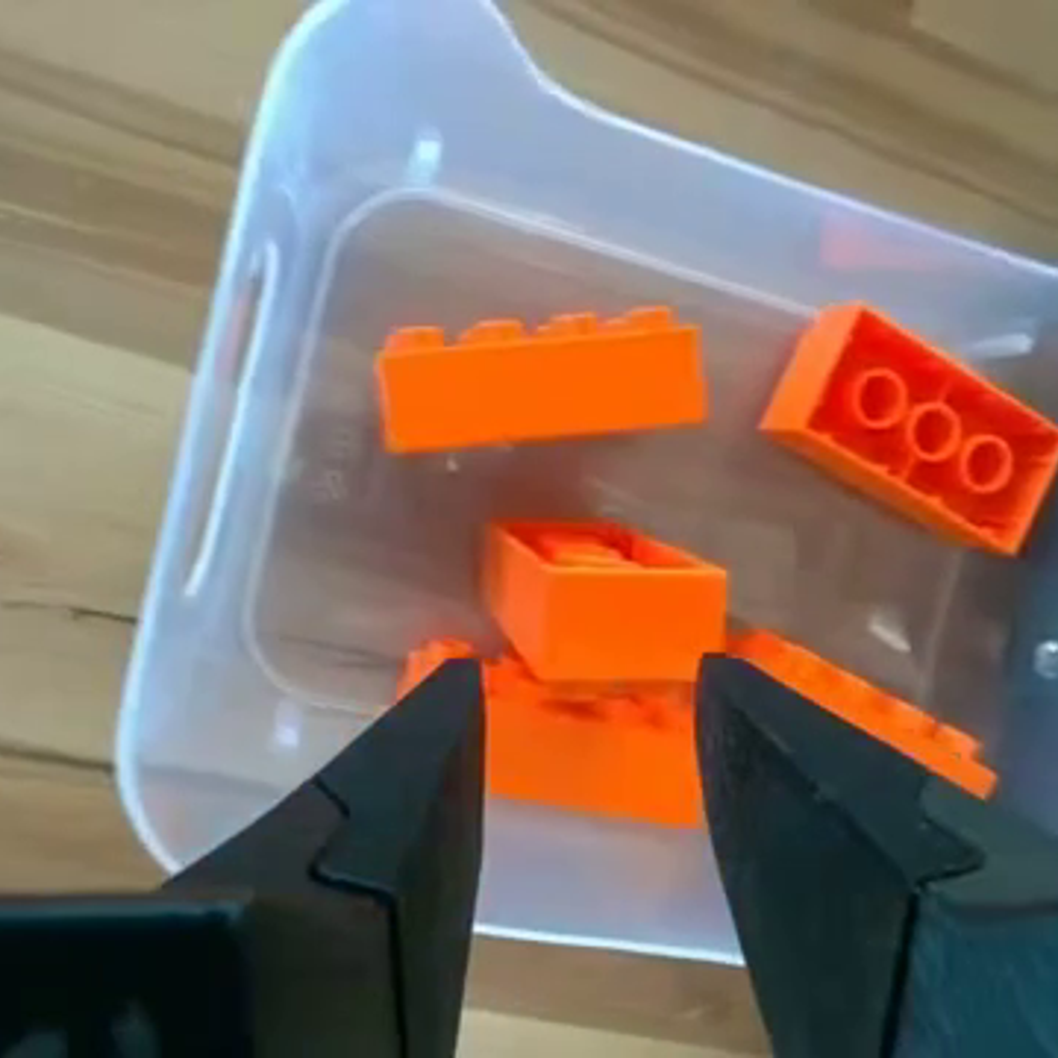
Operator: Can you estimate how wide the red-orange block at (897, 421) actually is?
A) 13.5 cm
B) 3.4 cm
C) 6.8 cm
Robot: B
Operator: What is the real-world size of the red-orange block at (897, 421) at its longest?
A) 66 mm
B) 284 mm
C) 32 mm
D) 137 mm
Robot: A
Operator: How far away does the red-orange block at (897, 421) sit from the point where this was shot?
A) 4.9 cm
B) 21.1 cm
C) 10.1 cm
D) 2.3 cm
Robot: B
